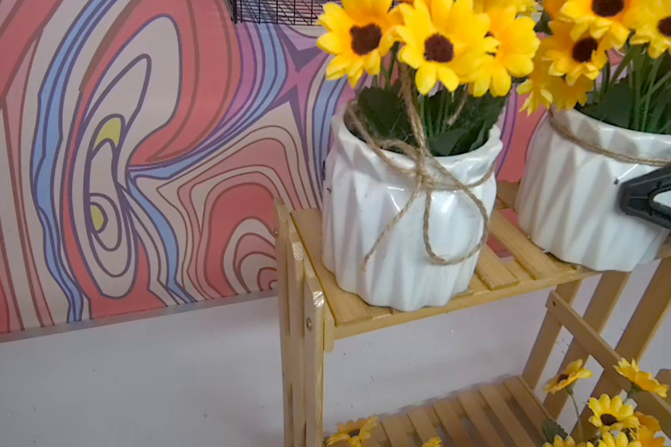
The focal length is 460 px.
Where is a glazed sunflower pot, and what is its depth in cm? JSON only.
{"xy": [575, 222], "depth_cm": 26.9}
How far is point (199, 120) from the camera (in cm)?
53.8
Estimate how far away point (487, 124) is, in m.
0.206
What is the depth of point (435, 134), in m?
0.193
